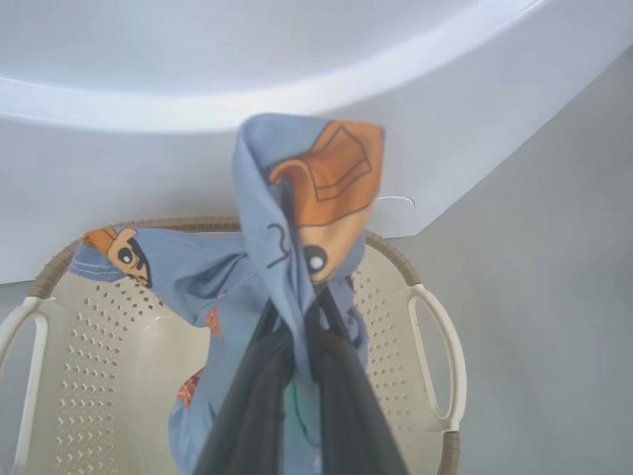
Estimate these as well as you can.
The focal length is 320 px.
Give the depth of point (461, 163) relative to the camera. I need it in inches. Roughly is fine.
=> 12 in
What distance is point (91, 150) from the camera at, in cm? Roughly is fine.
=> 17 cm
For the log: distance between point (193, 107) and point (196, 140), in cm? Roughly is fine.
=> 2 cm
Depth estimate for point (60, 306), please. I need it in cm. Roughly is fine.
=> 23 cm
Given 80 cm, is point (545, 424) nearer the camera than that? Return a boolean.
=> true
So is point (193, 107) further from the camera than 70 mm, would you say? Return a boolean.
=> true
